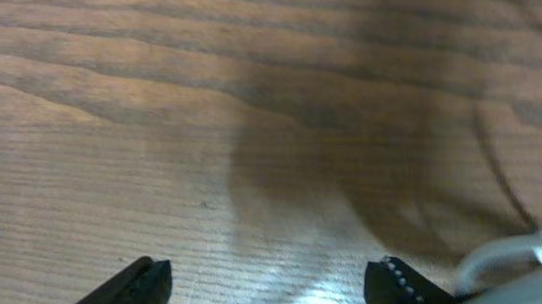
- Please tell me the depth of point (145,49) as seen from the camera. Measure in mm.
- 149 millimetres
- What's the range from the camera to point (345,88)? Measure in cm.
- 13.7 centimetres
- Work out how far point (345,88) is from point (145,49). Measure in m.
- 0.086 metres
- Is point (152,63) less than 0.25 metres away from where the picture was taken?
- yes
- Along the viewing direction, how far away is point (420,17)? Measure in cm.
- 13.3 centimetres
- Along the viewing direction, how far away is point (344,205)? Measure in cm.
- 13.7 centimetres
